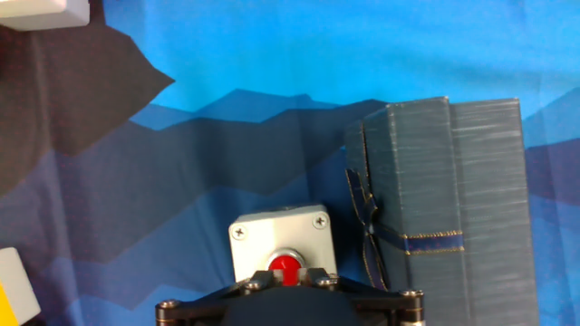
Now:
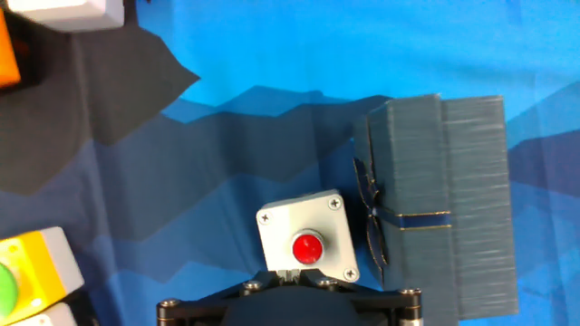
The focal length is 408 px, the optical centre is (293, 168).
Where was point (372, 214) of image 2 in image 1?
[369, 232]
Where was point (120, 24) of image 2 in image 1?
[86, 23]
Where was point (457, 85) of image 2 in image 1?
[456, 89]
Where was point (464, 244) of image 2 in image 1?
[478, 269]
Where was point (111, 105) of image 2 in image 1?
[74, 111]
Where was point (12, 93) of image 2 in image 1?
out of view
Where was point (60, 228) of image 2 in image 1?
[14, 249]
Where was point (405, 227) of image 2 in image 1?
[411, 251]
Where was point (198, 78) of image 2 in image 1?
[172, 81]
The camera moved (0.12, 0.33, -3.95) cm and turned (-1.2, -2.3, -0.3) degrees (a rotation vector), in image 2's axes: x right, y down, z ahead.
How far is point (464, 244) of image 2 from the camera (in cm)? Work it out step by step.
In image 1: (478, 269)
Lens distortion: small
With the camera's turn undone = (478, 269) rotated by (1.2, 2.3, 0.3) degrees = (497, 263)
Parallax in x = 497 - 464 = 33 px
Pixels from centre = 497 - 293 = 204 px
Depth = (focal length · move right - pixels from centre · move ahead) / parallax = (408 · 0.12 - 204 · (-3.95)) / 33 = (48.96 - (-805.8)) / 33 = 854.76 / 33 = 25.9 cm
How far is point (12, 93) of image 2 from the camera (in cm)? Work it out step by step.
In image 1: out of view, so can't triangulate
Depth ≈ 42.8 cm
